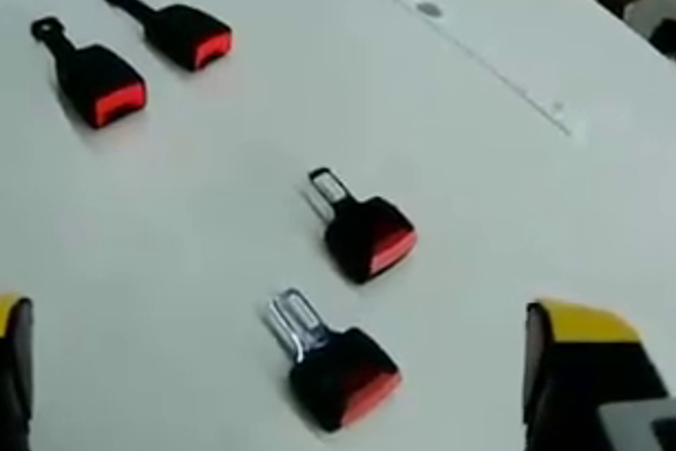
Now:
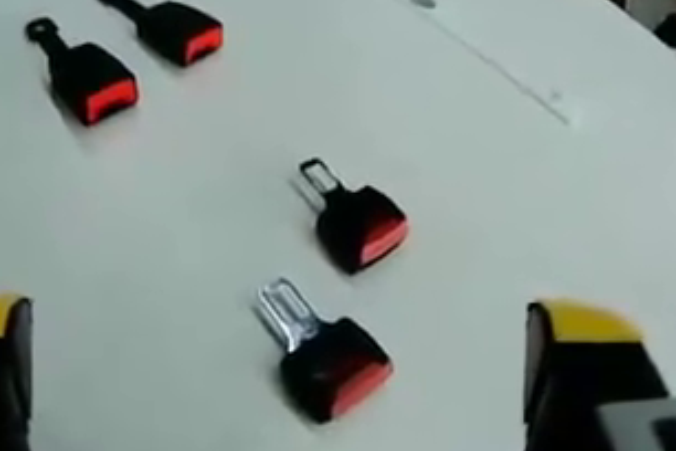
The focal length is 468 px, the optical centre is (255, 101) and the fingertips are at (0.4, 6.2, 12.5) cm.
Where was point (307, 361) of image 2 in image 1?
[316, 371]
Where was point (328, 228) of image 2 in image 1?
[336, 238]
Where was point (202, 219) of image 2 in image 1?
[211, 227]
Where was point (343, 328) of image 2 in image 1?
[352, 338]
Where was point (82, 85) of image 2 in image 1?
[90, 87]
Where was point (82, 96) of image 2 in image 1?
[90, 98]
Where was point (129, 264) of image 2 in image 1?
[137, 270]
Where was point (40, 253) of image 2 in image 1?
[47, 256]
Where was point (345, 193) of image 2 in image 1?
[354, 203]
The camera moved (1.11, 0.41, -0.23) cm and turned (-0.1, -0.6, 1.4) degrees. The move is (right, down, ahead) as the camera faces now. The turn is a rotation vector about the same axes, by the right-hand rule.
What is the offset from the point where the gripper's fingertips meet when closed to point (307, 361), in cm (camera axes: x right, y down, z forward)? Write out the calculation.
Same point in image 1: (316, 371)
Lens distortion: too large to triangulate
Depth by eye ≈ 21.7 cm
Right of the camera ≈ 2.7 cm
Down from the camera ≈ 13.6 cm
From the fingertips = (right, down, depth) − fingertips = (2.7, 13.6, 21.7) − (0.4, 6.2, 12.5) = (2.3, 7.4, 9.2) cm
If I closed now, would that point be between the fingertips? no
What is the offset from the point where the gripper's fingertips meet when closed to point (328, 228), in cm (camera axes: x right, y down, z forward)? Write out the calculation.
Same point in image 1: (336, 238)
Lens distortion: too large to triangulate
Depth by eye ≈ 28.5 cm
Right of the camera ≈ 4.6 cm
Down from the camera ≈ 8.0 cm
From the fingertips = (right, down, depth) − fingertips = (4.6, 8.0, 28.5) − (0.4, 6.2, 12.5) = (4.2, 1.8, 16.0) cm
If I closed now, would that point be between the fingertips? no
